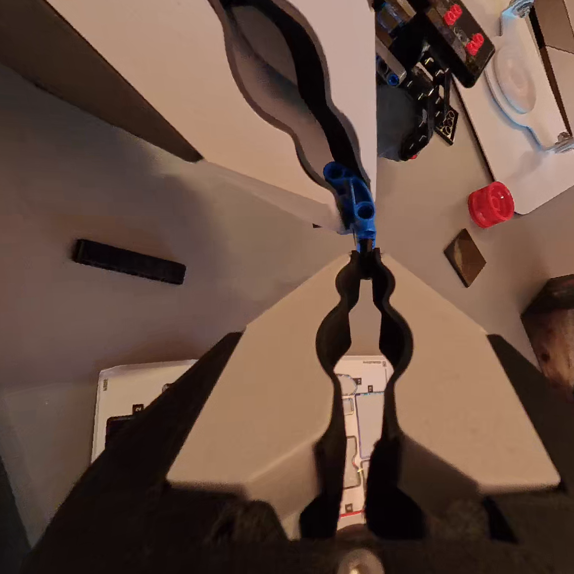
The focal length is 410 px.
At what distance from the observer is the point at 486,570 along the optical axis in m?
0.04

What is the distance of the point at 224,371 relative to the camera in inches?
3.42

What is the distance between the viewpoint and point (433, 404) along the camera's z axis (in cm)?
7.2

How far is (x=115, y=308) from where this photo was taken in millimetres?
177

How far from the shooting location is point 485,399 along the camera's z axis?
0.234 ft

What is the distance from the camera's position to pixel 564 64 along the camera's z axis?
1.387 feet

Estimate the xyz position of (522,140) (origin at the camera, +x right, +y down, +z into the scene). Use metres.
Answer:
(0.220, -0.135, 0.340)

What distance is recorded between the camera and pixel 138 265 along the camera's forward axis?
7.04 inches

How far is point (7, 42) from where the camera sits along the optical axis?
0.09 meters

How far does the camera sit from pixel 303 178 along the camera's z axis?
0.12 meters

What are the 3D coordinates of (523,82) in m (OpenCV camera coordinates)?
(0.223, -0.191, 0.343)

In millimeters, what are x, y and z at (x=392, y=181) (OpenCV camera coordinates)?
(74, -70, 260)
